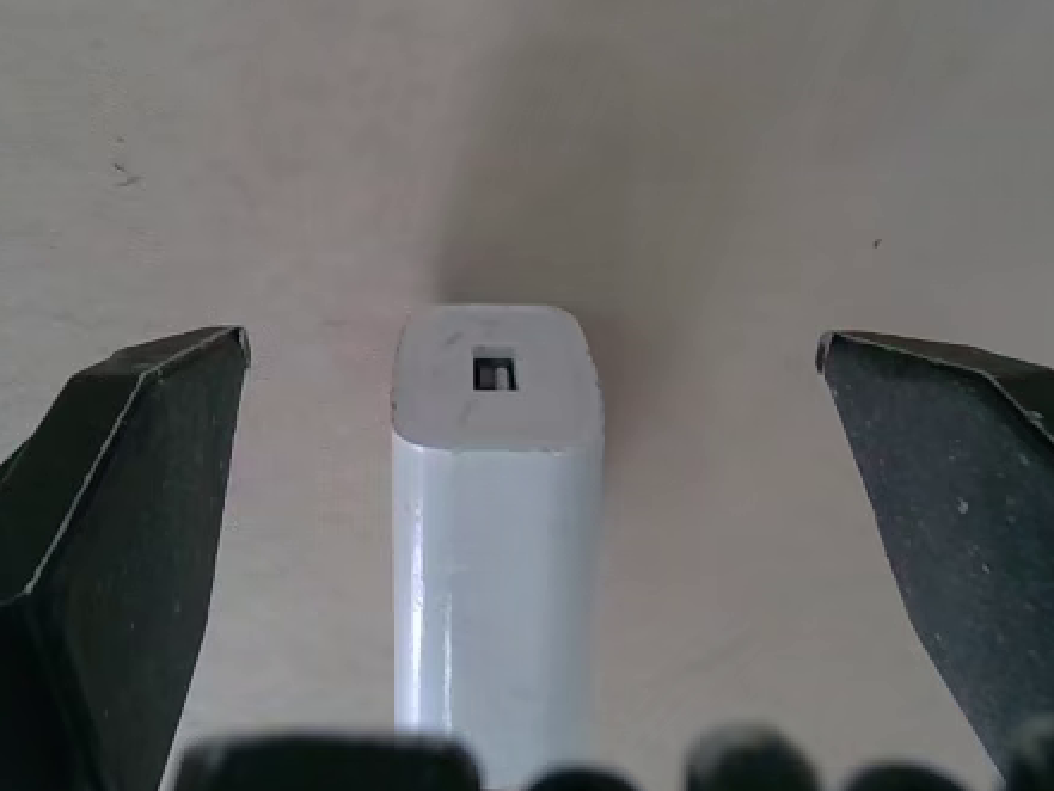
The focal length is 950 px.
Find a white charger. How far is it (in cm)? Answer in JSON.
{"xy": [495, 519], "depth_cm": 10.2}
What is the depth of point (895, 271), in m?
0.126
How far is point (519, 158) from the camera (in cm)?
12.1
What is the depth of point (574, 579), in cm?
10.6
